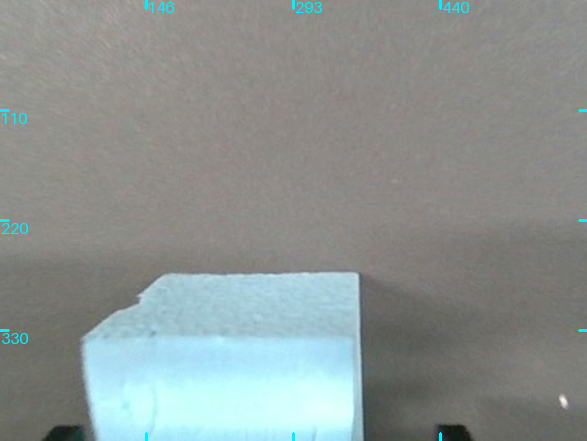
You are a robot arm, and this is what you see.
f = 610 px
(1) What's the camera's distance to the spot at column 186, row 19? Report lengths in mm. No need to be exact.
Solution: about 168 mm
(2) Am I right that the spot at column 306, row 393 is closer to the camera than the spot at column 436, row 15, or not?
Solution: yes
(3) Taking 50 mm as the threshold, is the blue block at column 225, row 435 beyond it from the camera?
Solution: yes
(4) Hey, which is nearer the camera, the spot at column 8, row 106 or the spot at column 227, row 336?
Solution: the spot at column 227, row 336
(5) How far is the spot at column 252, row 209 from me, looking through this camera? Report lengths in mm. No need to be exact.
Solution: about 174 mm
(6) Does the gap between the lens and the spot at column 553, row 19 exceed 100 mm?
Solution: yes
